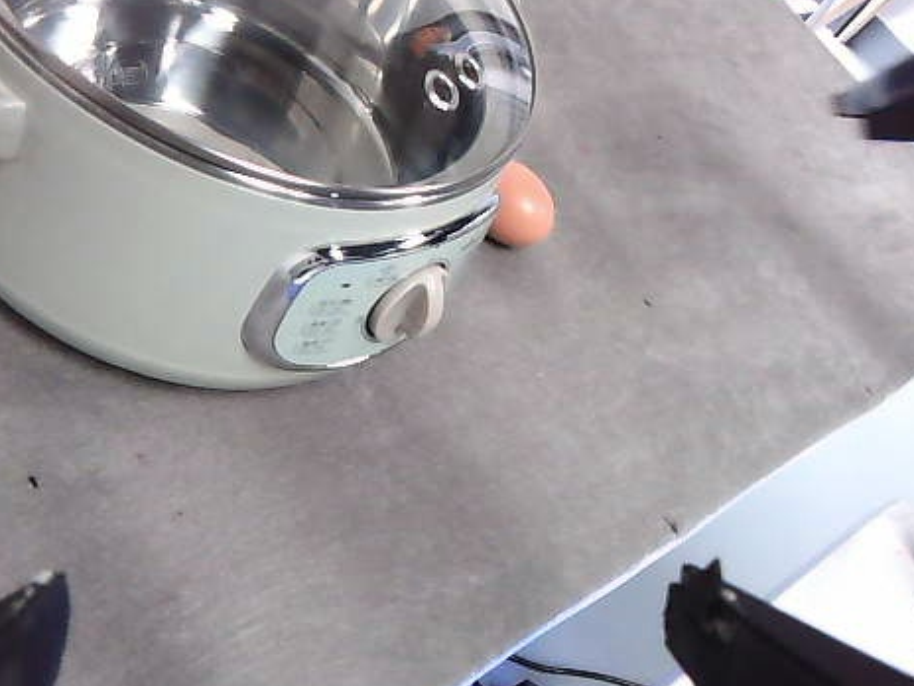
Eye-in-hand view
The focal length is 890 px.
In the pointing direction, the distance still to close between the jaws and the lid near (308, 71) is 37.8 cm.
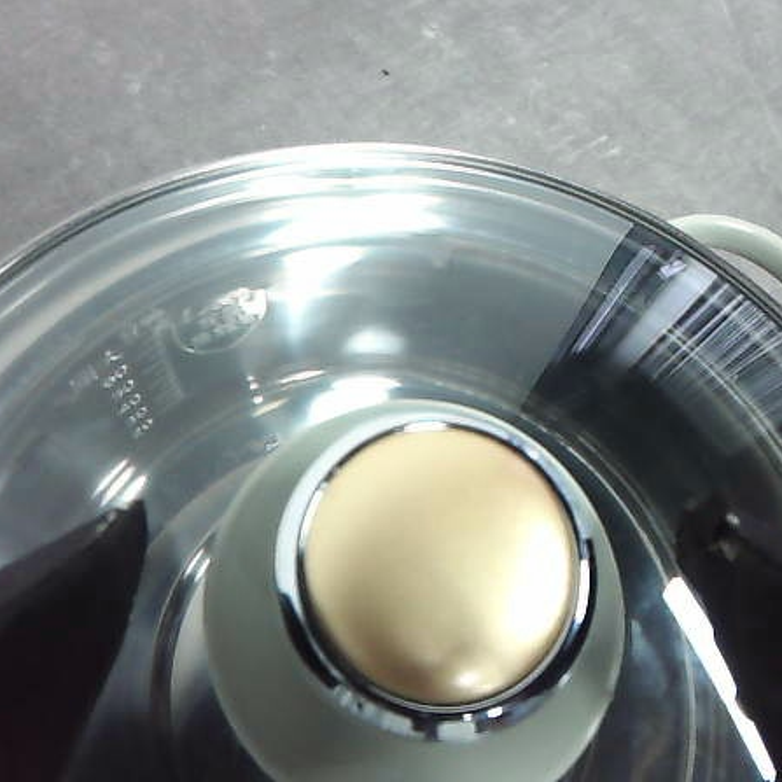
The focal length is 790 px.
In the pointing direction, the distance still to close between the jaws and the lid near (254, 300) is 9.1 cm.
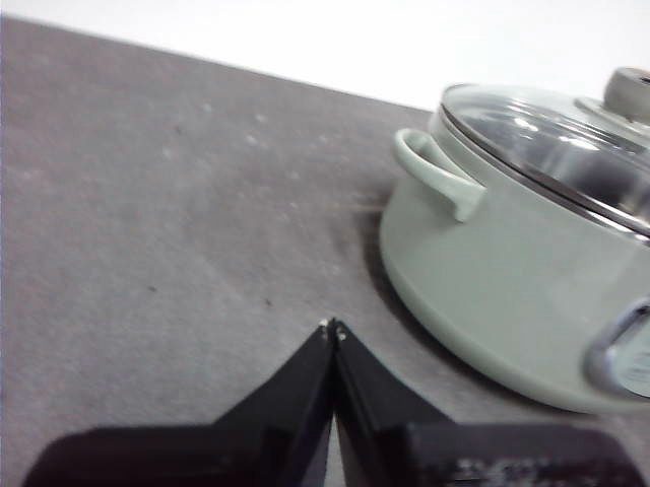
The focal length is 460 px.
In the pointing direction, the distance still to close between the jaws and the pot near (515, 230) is 12.1 cm.
